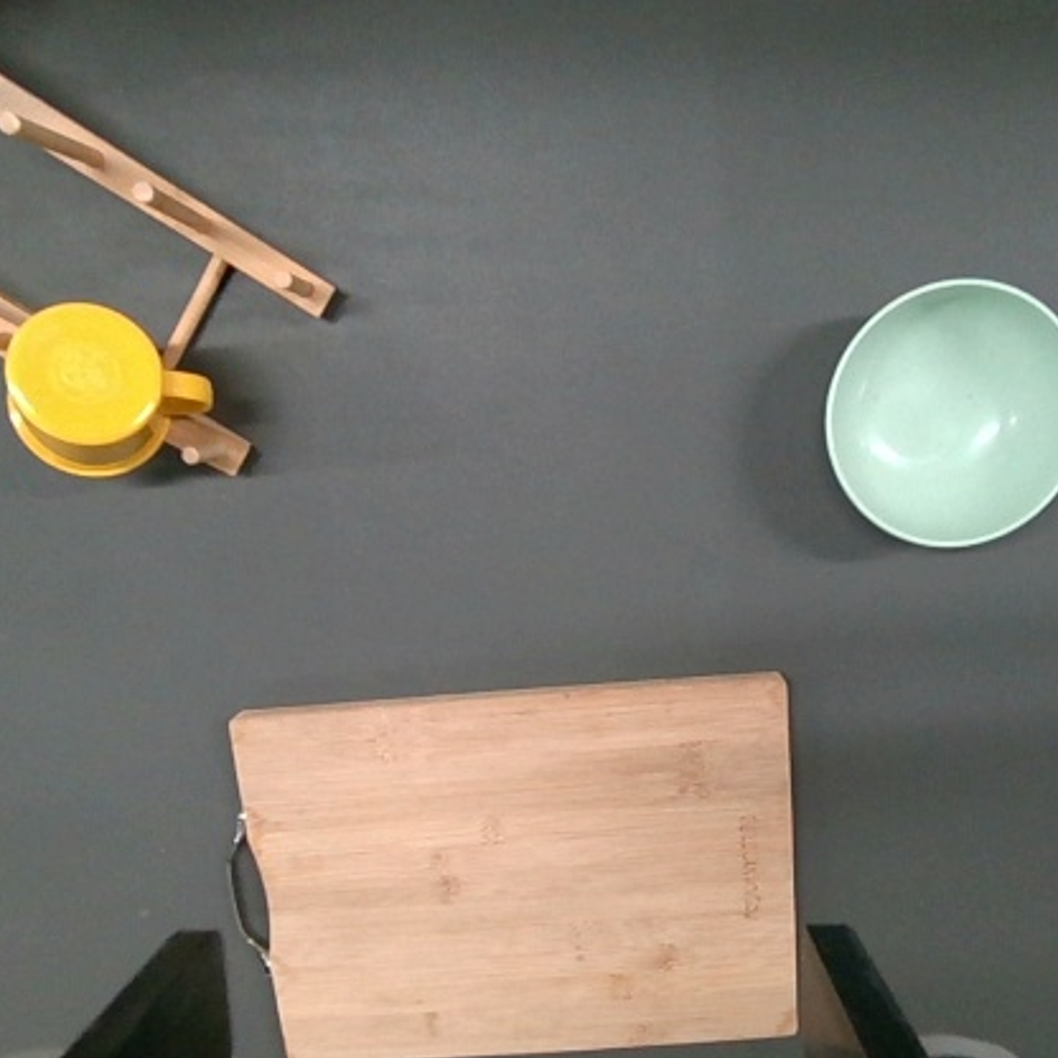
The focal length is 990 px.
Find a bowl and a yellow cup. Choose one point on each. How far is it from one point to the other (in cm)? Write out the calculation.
Bowl: at (960, 403), depth ≈ 54.2 cm
Yellow cup: at (95, 403), depth ≈ 45.4 cm
Difference in the image plane ≈ 43.5 cm
Depth difference = 54.2 − 45.4 = 8.8 cm
Total distance = √(difference in the image plane² + depth difference²) = √(43.5² + 8.8²) = 44.4 cm
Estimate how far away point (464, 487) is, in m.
0.57
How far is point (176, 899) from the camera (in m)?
0.62
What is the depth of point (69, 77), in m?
0.52
